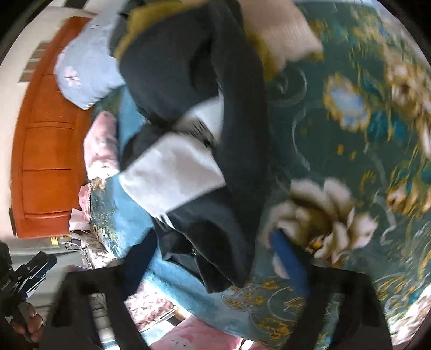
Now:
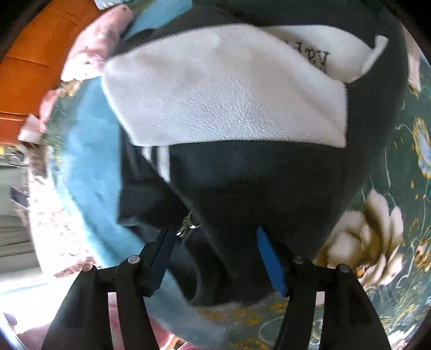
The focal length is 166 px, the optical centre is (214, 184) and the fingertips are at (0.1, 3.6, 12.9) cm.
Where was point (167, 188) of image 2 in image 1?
[176, 233]
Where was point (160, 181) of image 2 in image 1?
[173, 230]
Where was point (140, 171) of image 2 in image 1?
[164, 227]
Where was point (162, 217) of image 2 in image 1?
[183, 247]
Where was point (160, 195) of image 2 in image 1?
[177, 235]
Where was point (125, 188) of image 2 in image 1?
[160, 239]
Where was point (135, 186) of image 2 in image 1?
[165, 235]
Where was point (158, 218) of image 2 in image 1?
[180, 248]
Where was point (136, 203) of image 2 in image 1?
[167, 244]
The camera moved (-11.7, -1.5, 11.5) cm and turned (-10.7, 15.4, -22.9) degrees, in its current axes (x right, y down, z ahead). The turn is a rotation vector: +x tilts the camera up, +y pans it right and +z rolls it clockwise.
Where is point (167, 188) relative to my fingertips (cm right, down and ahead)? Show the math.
Match in image 1: (176, 233)
Lens distortion: too large to triangulate
Estimated depth ≈ 14.6 cm
Right of the camera ≈ -4.3 cm
Down from the camera ≈ 0.4 cm
Offset = (right, down, depth) − fingertips = (-4.3, 0.4, 14.6) − (0.1, 3.6, 12.9) = (-4.4, -3.2, 1.7) cm
Is that point where the fingertips would close? no
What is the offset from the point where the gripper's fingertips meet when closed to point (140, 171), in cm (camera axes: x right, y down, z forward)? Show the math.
Match in image 1: (164, 227)
Lens distortion: too large to triangulate
Estimated depth ≈ 15.7 cm
Right of the camera ≈ -7.6 cm
Down from the camera ≈ -1.3 cm
Offset = (right, down, depth) − fingertips = (-7.6, -1.3, 15.7) − (0.1, 3.6, 12.9) = (-7.7, -4.9, 2.8) cm
Is that point where the fingertips would close? no
